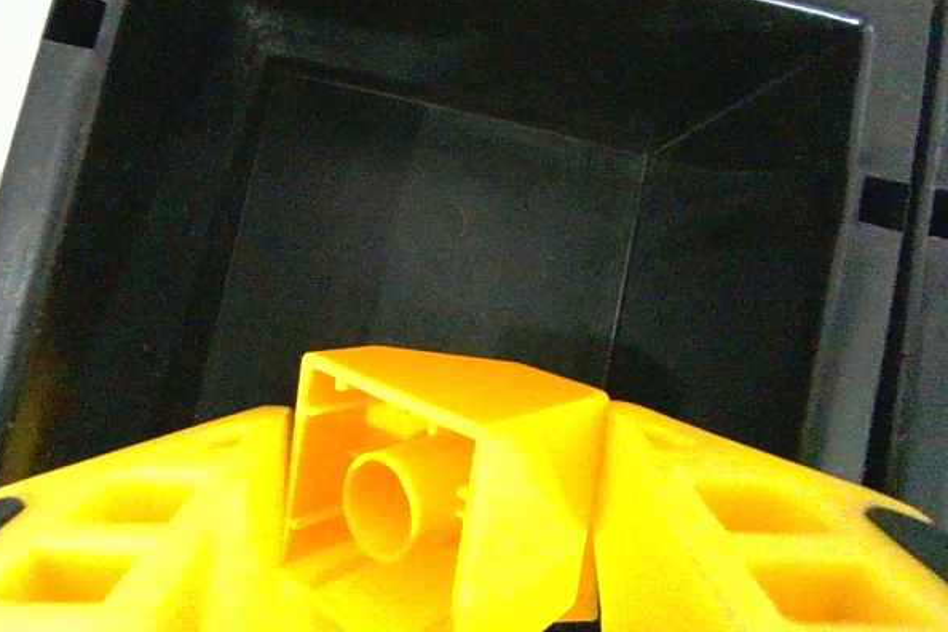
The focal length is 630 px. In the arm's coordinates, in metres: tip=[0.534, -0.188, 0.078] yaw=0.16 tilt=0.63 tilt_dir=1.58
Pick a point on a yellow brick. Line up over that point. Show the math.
Yellow brick: at (454, 457)
Spot straight below the gripper: (441, 440)
Error right in the image ≈ 0.000 m
Error up in the image ≈ 0.000 m
Image right, in the arm's axes = (cos(yaw), sin(yaw)) = (cos(0.16), sin(0.16)) = (0.987, 0.159)
Image up, in the arm's axes = (-sin(yaw), cos(yaw)) = (-0.159, 0.987)
Move = error right × image right + error up × image up = 0.000 × (0.987, 0.159) + 0.000 × (-0.159, 0.987) = (0.000, 0.000) m
Target = tip + move = (0.534, -0.188) + (0.000, 0.000) = (0.534, -0.188) m
Distance to move = √(0.000² + 0.000²) = 0.000 m
Already lined up (within 0.02 m)? 0.000 < 0.02, so yes
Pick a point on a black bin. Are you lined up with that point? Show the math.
Black bin: at (454, 233)
Spot straight below the gripper: (441, 440)
Error right in the image ≈ 0.008 m
Error up in the image ≈ 0.039 m
Image right, in the arm's axes = (cos(yaw), sin(yaw)) = (cos(0.16), sin(0.16)) = (0.987, 0.159)
Image up, in the arm's axes = (-sin(yaw), cos(yaw)) = (-0.159, 0.987)
Move = error right × image right + error up × image up = 0.008 × (0.987, 0.159) + 0.039 × (-0.159, 0.987) = (0.002, 0.040) m
Target = tip + move = (0.534, -0.188) + (0.002, 0.040) = (0.536, -0.148) m
Distance to move = √(0.002² + 0.040²) = 0.040 m
Lined up (within 0.02 m)? 0.040 ≥ 0.02, so no
